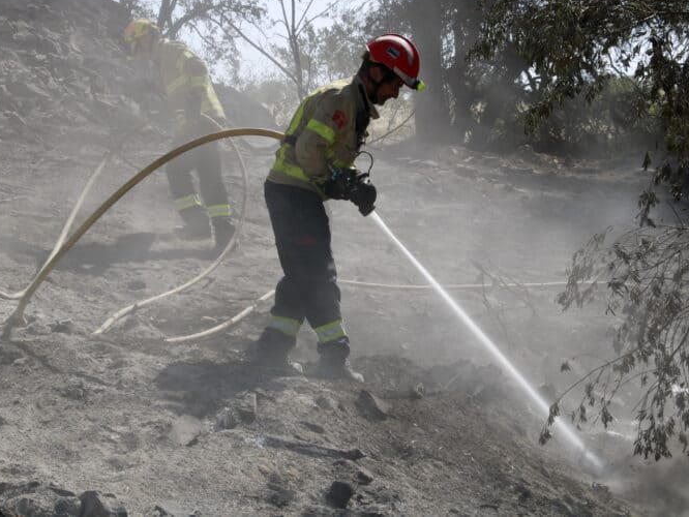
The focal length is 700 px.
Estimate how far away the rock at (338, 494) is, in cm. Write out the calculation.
Edge pixels: (325, 494), (354, 494)
Actual size ≈ 13.0 cm
Size in the image = 354 - 325 = 29 px
Depth = focal length · actual size / size in the image = 700 · 13.0 / 29 = 313.8 cm
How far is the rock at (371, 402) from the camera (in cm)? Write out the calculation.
Edge pixels: (358, 394), (389, 416)
Actual size ≈ 22.7 cm
Size in the image = √((389 - 358)² + (416 - 394)²) = 38 px
Depth = focal length · actual size / size in the image = 700 · 22.7 / 38 = 418.2 cm
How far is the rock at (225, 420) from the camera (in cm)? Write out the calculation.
Edge pixels: (226, 407), (226, 429)
Actual size ≈ 12.0 cm
Size in the image = 429 - 407 = 22 px
Depth = focal length · actual size / size in the image = 700 · 12.0 / 22 = 381.8 cm
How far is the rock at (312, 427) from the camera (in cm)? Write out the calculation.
Edge pixels: (301, 422), (325, 431)
Actual size ≈ 14.1 cm
Size in the image = √((325 - 301)² + (431 - 422)²) = 26 px
Depth = focal length · actual size / size in the image = 700 · 14.1 / 26 = 379.6 cm
